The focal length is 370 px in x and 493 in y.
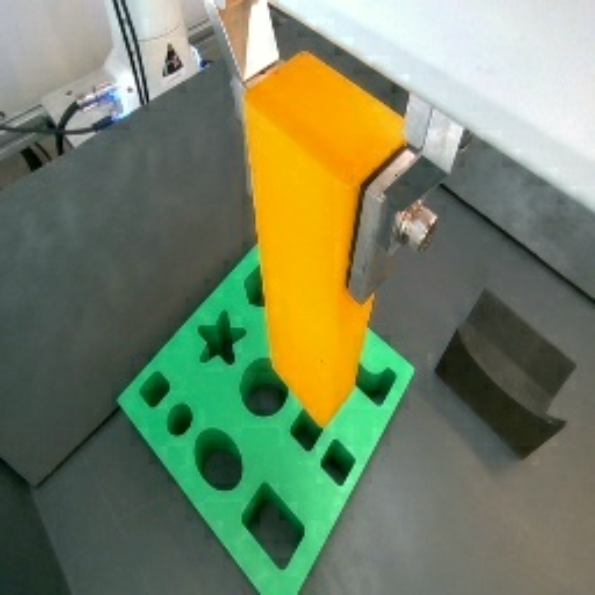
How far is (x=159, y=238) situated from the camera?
1.455ft

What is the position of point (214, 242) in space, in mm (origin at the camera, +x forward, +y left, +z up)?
(495, 103, 58)

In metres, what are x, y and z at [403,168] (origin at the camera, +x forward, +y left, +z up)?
(0.110, -0.034, 0.030)

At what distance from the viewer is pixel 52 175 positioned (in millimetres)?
368

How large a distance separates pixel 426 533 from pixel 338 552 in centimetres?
9.5

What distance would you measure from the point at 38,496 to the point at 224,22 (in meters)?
0.428

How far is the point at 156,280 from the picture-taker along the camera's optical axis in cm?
45.1

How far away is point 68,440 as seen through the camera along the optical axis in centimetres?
40.2

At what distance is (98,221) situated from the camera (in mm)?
400

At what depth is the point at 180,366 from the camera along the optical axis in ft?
1.323

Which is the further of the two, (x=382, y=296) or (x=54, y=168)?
(x=382, y=296)

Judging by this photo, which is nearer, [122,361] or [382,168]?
[382,168]

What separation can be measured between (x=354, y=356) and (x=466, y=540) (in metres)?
0.275

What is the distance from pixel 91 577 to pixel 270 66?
39.3cm

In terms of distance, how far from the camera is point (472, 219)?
588 millimetres

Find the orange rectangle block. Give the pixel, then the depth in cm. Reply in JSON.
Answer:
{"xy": [314, 233], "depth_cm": 13.7}

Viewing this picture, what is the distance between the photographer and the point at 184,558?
1.190 ft

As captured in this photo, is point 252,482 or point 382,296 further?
point 382,296
